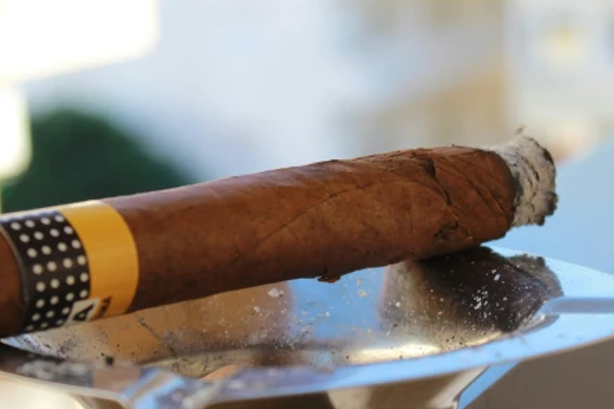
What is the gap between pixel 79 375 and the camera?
0.24 meters

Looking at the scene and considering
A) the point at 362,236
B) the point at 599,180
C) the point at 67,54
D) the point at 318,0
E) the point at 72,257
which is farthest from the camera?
the point at 318,0

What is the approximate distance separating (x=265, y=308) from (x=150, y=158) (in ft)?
22.9

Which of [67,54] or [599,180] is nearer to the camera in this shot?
[599,180]

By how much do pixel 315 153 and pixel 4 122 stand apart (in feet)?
12.3

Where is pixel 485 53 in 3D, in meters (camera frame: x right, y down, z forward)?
(1.11, -0.94, 7.85)

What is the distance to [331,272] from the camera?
1.03ft

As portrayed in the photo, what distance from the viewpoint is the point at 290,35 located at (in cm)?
684

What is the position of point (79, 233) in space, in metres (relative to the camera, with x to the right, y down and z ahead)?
(-0.05, 0.01, 0.26)

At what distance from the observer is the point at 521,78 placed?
704cm

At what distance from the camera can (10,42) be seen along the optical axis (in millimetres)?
3393

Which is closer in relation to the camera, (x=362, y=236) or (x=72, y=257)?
(x=72, y=257)

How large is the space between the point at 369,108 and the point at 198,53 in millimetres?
1065

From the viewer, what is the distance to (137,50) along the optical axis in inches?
155

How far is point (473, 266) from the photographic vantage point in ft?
1.11

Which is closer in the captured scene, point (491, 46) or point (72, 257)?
point (72, 257)

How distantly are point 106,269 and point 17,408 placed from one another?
3.96 m

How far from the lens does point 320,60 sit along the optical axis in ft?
22.3

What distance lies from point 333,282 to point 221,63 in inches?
274

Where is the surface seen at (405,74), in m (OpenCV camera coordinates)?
(0.54, -0.72, 7.02)

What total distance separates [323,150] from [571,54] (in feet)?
4.84

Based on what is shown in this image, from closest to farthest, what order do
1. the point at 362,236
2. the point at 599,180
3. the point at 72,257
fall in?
the point at 72,257
the point at 362,236
the point at 599,180

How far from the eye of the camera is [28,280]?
25 cm
